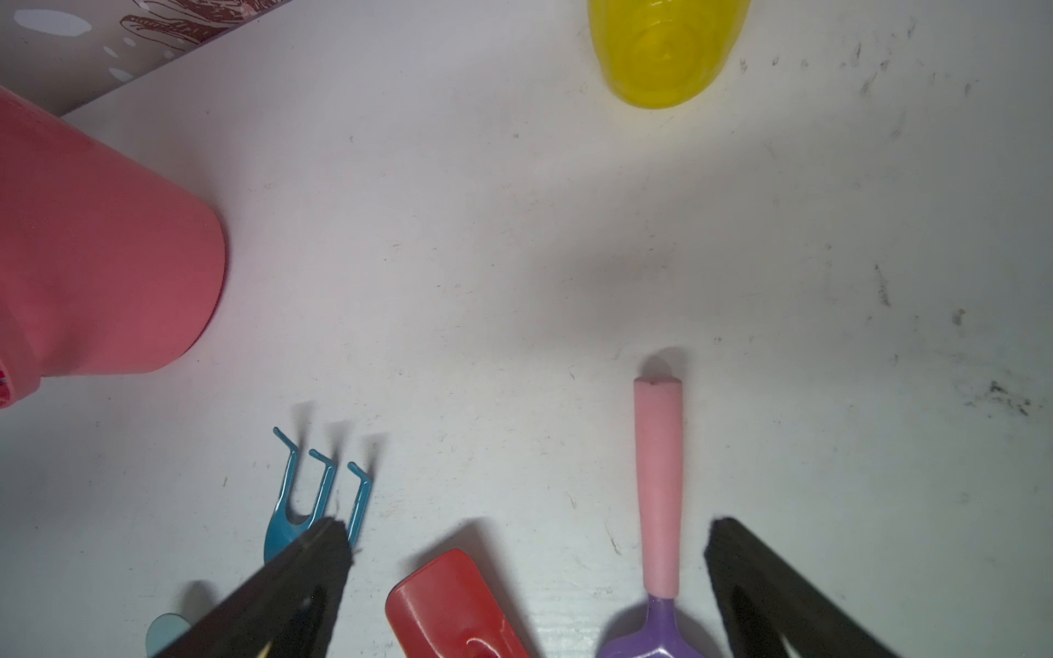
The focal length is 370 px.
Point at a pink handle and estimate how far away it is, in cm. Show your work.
Position in the image: (660, 391)
Edges: (638, 488), (682, 487)
Apparent span = √((682 − 638)² + (488 − 487)²) = 44 px
Real span ≈ 2.2 cm
Depth = focal length × real span ÷ apparent span = 370 × 2.2 ÷ 44 = 18.5 cm
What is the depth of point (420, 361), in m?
0.260
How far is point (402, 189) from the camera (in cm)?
28.9
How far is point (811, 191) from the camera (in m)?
0.212
